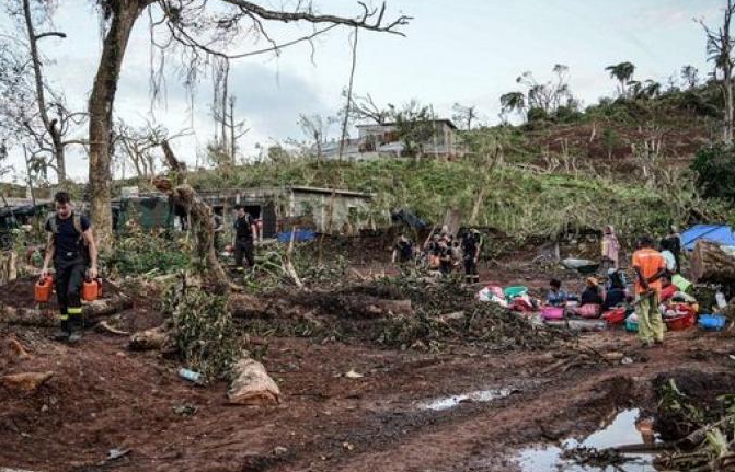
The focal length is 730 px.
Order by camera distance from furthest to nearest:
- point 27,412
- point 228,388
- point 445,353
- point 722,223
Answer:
1. point 722,223
2. point 445,353
3. point 228,388
4. point 27,412

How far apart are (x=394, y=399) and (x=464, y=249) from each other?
9.75 m

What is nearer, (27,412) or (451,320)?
(27,412)

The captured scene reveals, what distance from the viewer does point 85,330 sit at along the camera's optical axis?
879 centimetres

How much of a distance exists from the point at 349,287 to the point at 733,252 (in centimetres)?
565

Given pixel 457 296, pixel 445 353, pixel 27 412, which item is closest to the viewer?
pixel 27 412

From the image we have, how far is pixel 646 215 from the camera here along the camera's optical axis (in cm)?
2391

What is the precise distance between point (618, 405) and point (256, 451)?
3.21m

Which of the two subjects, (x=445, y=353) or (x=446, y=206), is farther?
(x=446, y=206)

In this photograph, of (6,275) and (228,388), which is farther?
(6,275)

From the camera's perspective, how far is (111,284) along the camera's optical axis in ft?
34.5

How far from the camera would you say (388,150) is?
43.6 meters

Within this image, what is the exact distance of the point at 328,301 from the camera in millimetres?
10571

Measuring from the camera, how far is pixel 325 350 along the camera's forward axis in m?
8.88

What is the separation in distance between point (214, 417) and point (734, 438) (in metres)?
3.77

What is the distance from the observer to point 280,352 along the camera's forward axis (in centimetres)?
851

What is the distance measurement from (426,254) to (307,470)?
573 inches

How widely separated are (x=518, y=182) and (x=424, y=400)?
27529mm

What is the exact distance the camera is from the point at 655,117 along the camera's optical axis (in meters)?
54.4

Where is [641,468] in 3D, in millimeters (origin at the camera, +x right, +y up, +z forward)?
(1767, -1498, 4714)

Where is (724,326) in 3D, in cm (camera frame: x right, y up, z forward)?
(464, -118, 949)

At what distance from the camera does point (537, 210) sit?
2655 cm

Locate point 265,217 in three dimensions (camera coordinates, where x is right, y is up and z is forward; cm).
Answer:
(-351, 64, 2510)
